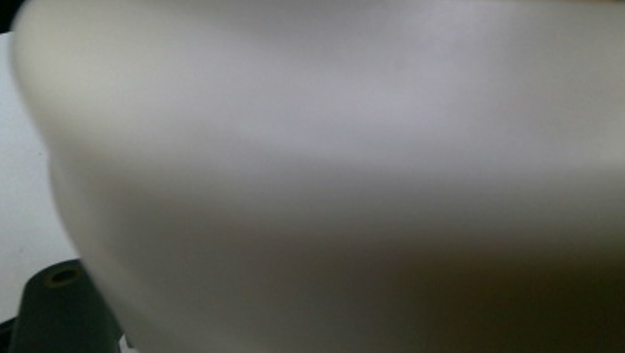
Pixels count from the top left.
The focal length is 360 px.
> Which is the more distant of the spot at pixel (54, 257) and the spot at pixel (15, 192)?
spot at pixel (15, 192)
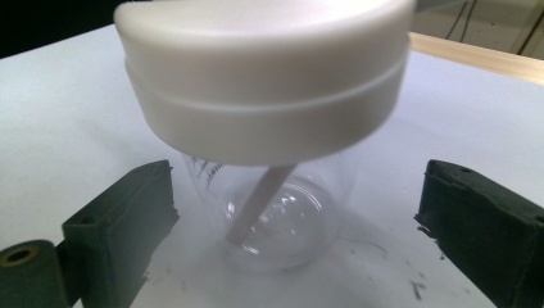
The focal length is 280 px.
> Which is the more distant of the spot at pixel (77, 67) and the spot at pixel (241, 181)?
spot at pixel (77, 67)
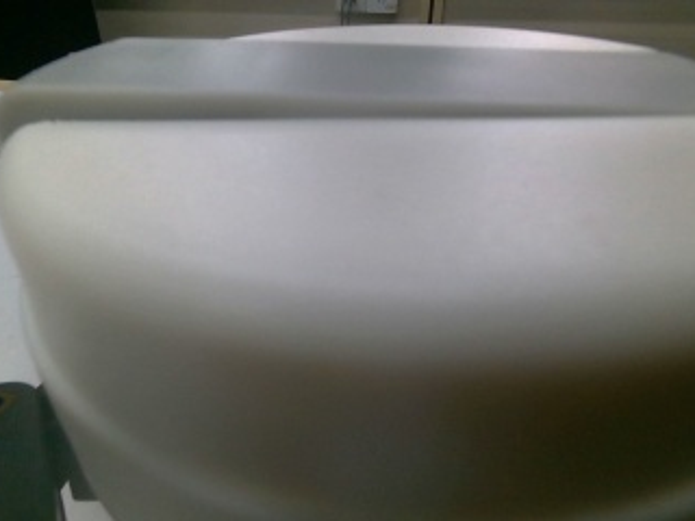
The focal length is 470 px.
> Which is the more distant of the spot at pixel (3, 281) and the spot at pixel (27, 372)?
spot at pixel (3, 281)
